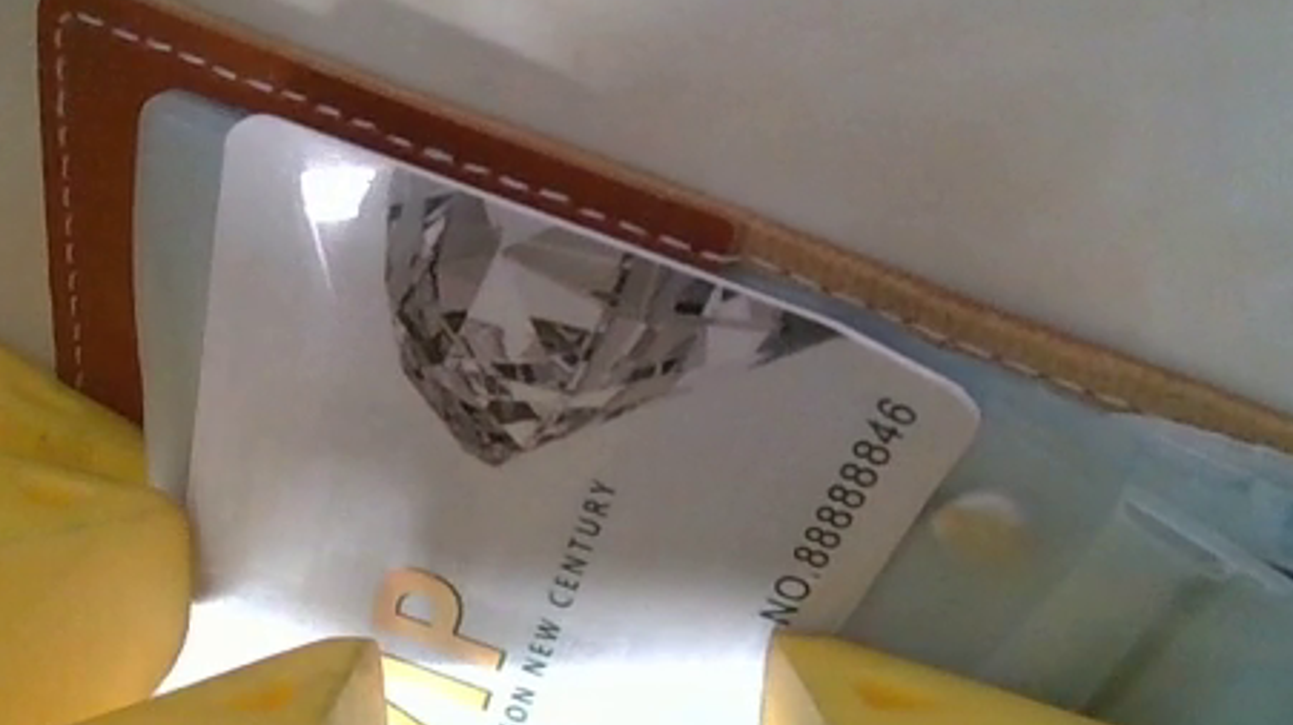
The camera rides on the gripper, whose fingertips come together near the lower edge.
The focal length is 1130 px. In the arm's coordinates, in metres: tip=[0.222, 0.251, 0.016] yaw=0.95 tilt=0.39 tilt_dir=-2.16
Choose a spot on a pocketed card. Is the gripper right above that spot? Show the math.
Pocketed card: pixel (551, 459)
Where the gripper would land: (596, 650)
Error right in the image ≈ -0.004 m
Error up in the image ≈ 0.019 m
Image right, in the arm's axes = (cos(yaw), sin(yaw)) = (cos(0.95), sin(0.95)) = (0.582, 0.813)
Image up, in the arm's axes = (-sin(yaw), cos(yaw)) = (-0.813, 0.582)
Move = error right * image right + error up * image up = -0.004 * (0.582, 0.813) + 0.019 * (-0.813, 0.582) = (-0.018, 0.008) m
Target = tip + move = (0.222, 0.251) + (-0.018, 0.008) = (0.204, 0.259) m
Distance to move = sqrt((-0.018)^2 + 0.008^2) = 0.01970 m
Lined up (within 0.02 m)? 0.01970 < 0.02, so yes
